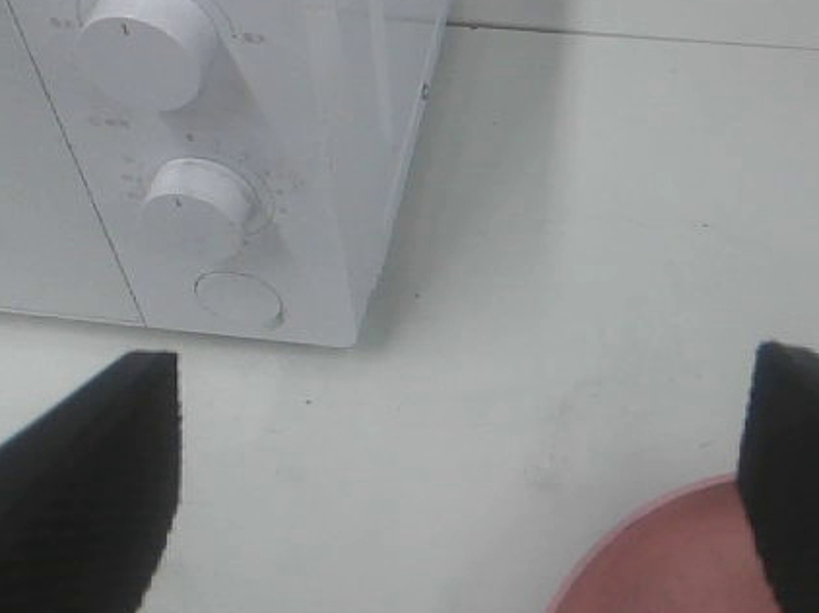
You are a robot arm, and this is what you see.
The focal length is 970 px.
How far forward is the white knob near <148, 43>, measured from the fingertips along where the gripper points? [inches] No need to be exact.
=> About 7 inches.
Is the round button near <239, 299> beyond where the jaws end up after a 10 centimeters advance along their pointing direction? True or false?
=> True.
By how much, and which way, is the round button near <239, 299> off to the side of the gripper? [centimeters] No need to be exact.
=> 9 centimeters left.
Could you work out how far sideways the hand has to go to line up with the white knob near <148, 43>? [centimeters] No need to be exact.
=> 9 centimeters left.
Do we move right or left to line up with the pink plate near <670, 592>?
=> Right.
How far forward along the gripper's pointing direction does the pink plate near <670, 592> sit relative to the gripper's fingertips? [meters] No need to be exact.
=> About 0.17 meters.
